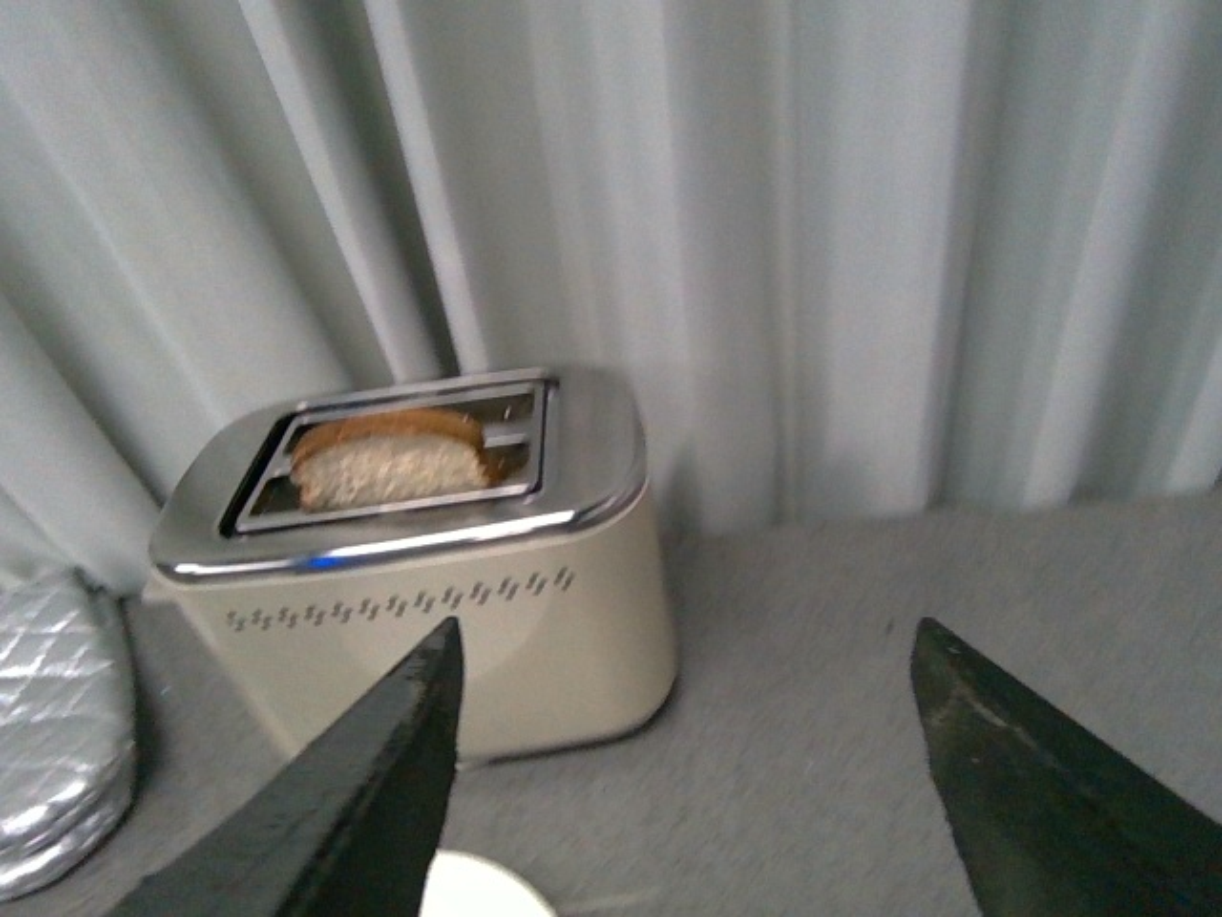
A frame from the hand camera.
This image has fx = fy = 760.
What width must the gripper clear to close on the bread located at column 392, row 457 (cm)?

4.4 cm.

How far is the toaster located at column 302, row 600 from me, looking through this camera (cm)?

35.5 cm.

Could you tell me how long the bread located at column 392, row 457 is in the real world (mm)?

93 mm.

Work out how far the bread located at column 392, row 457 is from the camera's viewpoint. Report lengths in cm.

35.5 cm.

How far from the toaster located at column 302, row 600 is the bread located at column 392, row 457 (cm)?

7.9 cm.

